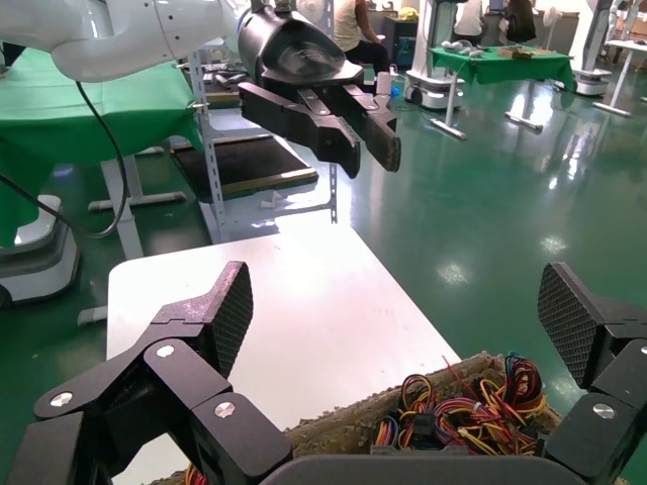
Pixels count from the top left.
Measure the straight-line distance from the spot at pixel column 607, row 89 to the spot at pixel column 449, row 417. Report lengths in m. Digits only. 4.36
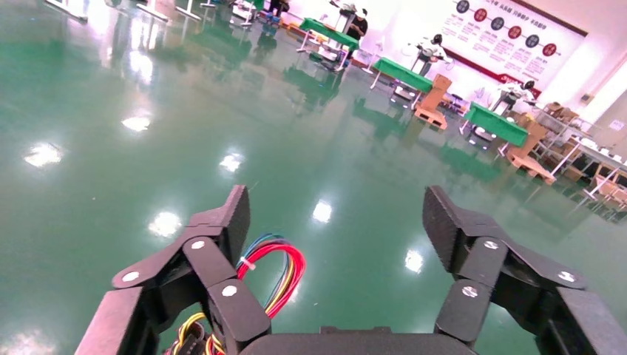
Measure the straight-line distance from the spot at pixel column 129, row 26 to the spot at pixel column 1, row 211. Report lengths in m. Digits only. 2.19
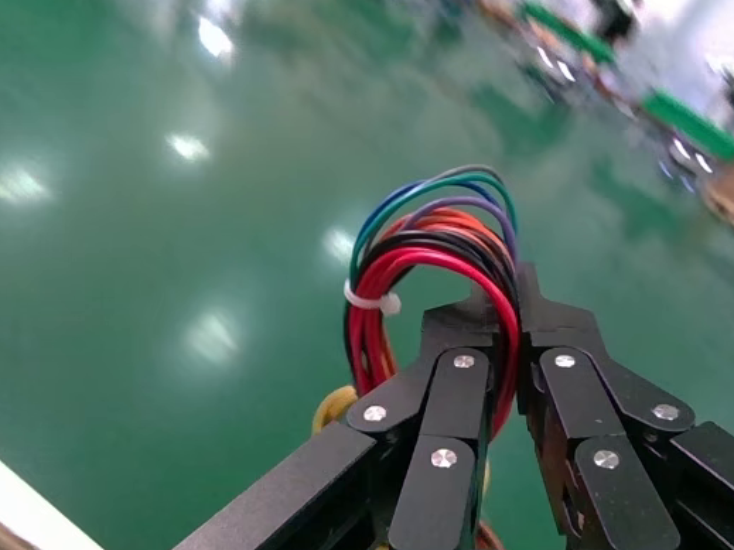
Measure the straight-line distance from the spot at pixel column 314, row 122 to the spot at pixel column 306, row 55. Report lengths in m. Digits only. 0.63
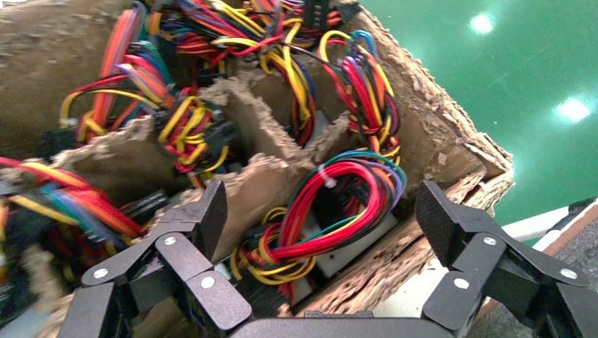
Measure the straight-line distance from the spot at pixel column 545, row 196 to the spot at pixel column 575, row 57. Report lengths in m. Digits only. 0.62
